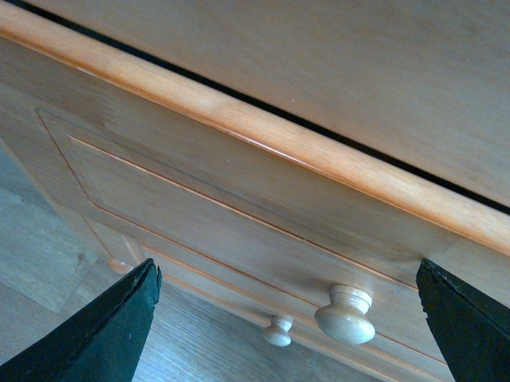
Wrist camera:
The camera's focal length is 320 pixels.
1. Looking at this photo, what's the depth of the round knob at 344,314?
4.8 inches.
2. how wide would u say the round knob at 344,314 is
0.7 inches.
